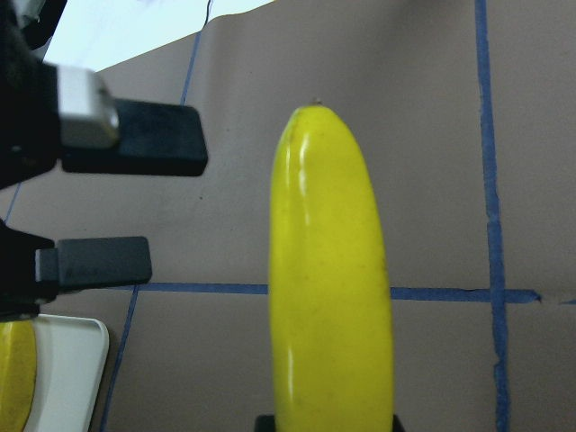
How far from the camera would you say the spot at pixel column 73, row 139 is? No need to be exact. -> 13 cm
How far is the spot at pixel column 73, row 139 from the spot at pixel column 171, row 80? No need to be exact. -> 55 cm
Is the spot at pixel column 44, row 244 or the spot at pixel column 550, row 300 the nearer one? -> The spot at pixel column 44, row 244
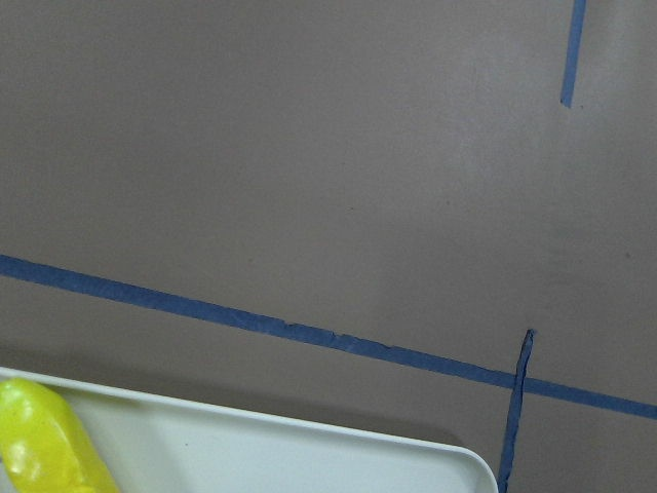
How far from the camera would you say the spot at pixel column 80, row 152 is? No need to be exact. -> 25 cm
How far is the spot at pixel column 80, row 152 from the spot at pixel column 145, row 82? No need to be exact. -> 5 cm
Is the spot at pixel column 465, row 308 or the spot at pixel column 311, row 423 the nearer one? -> The spot at pixel column 311, row 423
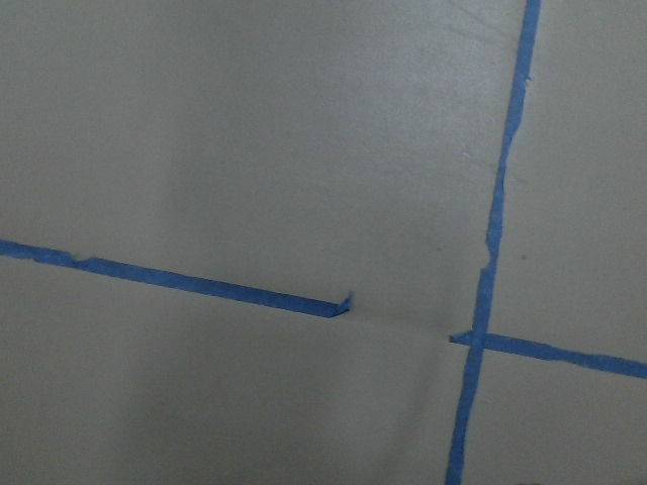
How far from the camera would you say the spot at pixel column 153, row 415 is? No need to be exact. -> 29 cm
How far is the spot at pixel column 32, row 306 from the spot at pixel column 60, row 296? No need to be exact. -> 2 cm
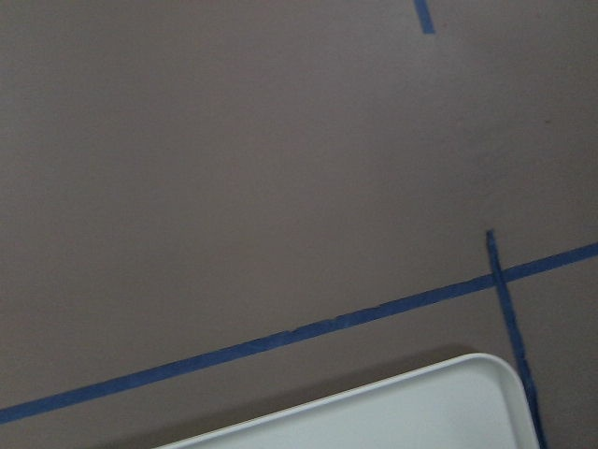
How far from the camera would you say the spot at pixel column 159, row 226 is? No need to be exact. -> 31 cm
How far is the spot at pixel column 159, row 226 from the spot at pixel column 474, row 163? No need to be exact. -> 25 cm
